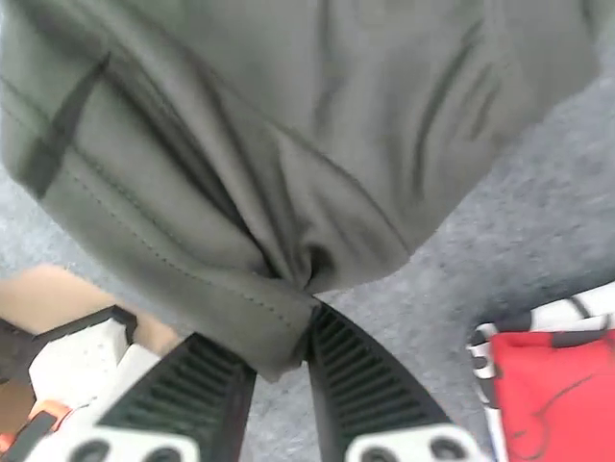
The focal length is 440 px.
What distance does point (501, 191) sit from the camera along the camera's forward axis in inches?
8.02

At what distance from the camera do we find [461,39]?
0.164 m

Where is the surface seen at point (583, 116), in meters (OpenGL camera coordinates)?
(0.121, 0.048, -0.188)

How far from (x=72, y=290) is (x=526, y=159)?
0.242 metres

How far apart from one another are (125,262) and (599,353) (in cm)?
19.9

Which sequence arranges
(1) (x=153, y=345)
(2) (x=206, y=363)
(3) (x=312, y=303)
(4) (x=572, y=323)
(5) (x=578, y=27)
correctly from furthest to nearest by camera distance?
(1) (x=153, y=345) → (4) (x=572, y=323) → (5) (x=578, y=27) → (3) (x=312, y=303) → (2) (x=206, y=363)

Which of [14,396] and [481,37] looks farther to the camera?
[14,396]

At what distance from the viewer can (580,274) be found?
8.74 inches

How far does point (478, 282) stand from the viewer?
8.89 inches

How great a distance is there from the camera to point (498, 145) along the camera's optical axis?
182mm

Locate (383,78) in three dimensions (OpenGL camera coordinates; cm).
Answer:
(3.0, 5.6, -16.5)

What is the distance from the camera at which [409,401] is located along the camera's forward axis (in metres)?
0.087

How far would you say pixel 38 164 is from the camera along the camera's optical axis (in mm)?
116

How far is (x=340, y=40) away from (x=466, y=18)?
0.047 meters

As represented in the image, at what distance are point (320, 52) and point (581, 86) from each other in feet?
0.358

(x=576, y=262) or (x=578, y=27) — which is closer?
(x=578, y=27)

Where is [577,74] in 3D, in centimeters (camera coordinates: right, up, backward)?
(10.7, 6.0, -17.2)

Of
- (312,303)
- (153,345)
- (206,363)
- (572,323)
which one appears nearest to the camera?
(206,363)

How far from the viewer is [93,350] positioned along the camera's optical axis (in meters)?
0.244

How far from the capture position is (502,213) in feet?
0.685

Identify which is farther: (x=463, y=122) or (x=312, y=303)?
(x=463, y=122)

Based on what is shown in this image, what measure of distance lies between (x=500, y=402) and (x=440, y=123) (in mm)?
133

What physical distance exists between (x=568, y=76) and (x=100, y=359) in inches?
10.44
